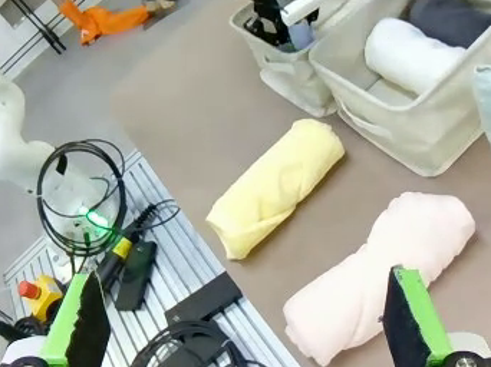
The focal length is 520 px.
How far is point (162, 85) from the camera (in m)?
1.159
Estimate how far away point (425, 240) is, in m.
0.542
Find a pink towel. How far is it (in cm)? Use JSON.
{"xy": [424, 231], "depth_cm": 54.6}
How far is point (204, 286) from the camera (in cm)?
90.6
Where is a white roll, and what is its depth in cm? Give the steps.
Location: (411, 59)
Endpoints: (397, 84), (422, 33)
Size in the image = √((422 − 397)² + (84 − 33)²) = 57 px
True size ≈ 8.2 cm
Depth = focal length × true size / size in the image = 520 × 8.2 / 57 = 74.8 cm
